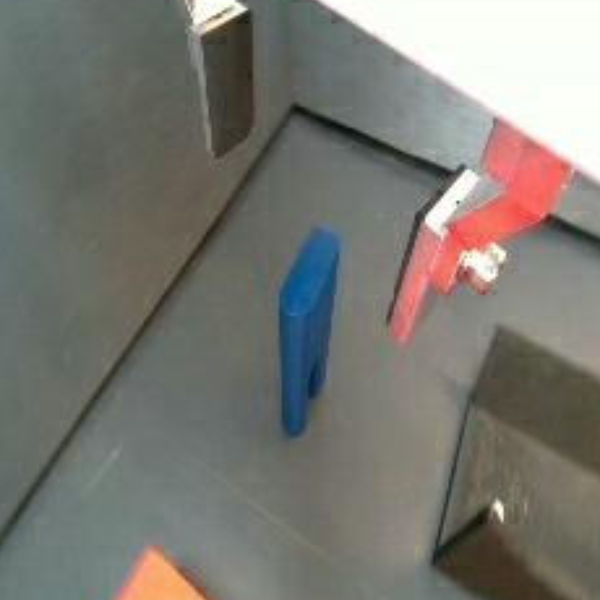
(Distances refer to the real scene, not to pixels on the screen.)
The Euclidean distance from the point at column 322, row 58 to the point at column 564, row 207 measures 22.1 centimetres.
Judging by eye, the point at column 256, row 457 is 24.5 centimetres from the camera.
The distance from the camera to the point at column 27, row 575 comes out to 21.2 centimetres.
In this image, the depth of the point at column 322, row 58 is roughly 37.1 centimetres.
